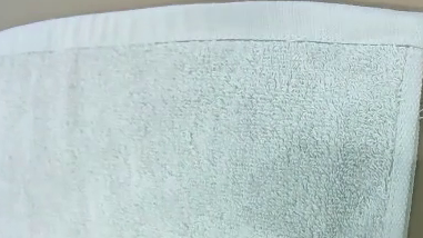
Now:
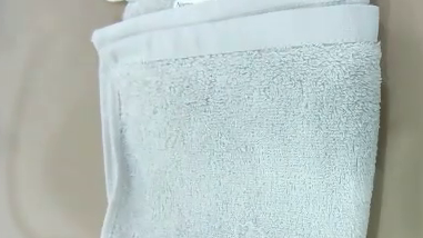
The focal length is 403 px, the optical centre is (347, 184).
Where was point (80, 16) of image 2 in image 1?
out of view
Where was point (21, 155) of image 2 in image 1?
out of view
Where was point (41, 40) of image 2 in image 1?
out of view
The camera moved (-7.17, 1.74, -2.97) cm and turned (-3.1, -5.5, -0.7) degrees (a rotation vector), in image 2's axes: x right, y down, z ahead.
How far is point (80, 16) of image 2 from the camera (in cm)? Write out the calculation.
Same point in image 1: out of view, so can't triangulate
Estimated depth ~ 23.7 cm
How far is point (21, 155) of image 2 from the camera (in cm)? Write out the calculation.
Same point in image 1: out of view, so can't triangulate
Estimated depth ~ 29.5 cm
